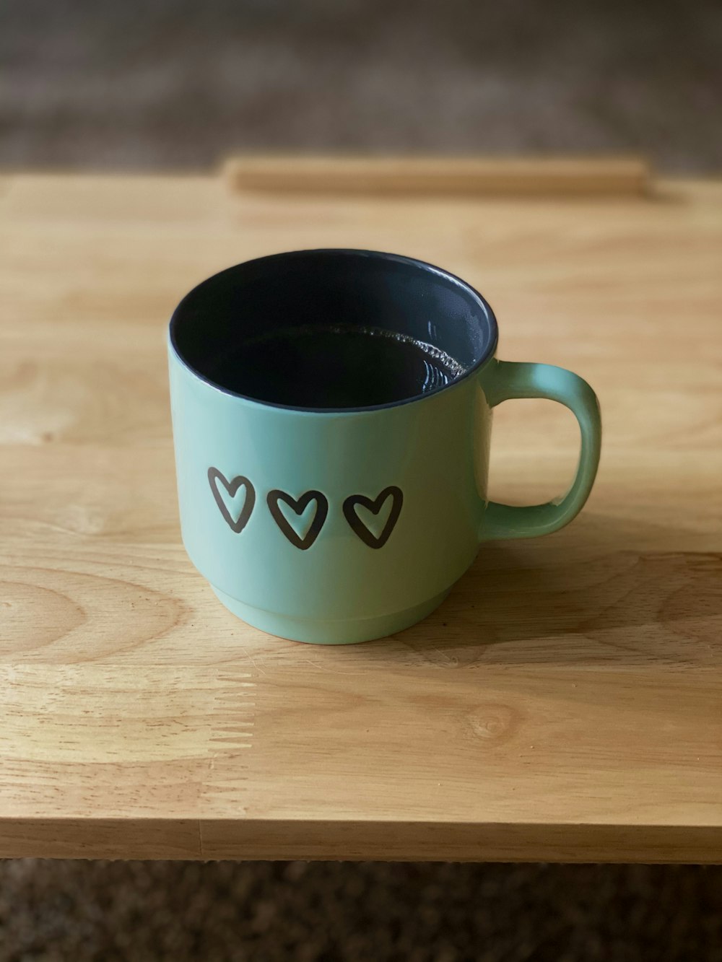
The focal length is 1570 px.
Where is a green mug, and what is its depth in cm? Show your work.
Position in the image: (348, 467)
Edges: (192, 291), (469, 565)
Size in pixels = sqrt((469 - 192)**2 + (565 - 291)**2) = 390 px
Real size ~ 10.8 cm
Depth = focal length * real size / size in pixels = 1570 * 10.8 / 390 = 43.5 cm
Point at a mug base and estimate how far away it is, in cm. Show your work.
Position in the image: (328, 627)
Edges: (216, 597), (429, 614)
Size in pixels = sqrt((429 - 216)**2 + (614 - 597)**2) = 214 px
Real size ~ 6.1 cm
Depth = focal length * real size / size in pixels = 1570 * 6.1 / 214 = 44.8 cm
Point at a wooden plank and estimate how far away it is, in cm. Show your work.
Position in the image: (441, 175)
Edges: (227, 175), (649, 178)
Size in pixels = sqrt((649 - 227)**2 + (178 - 175)**2) = 422 px
Real size ~ 19.8 cm
Depth = focal length * real size / size in pixels = 1570 * 19.8 / 422 = 73.7 cm
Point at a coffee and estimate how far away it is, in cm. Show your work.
Position in the image: (332, 366)
Edges: (207, 366), (465, 369)
Size in pixels = sqrt((465 - 207)**2 + (369 - 366)**2) = 258 px
Real size ~ 7.7 cm
Depth = focal length * real size / size in pixels = 1570 * 7.7 / 258 = 46.9 cm
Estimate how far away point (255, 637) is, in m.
0.459
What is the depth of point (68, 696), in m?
0.439
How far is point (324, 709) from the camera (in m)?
0.437
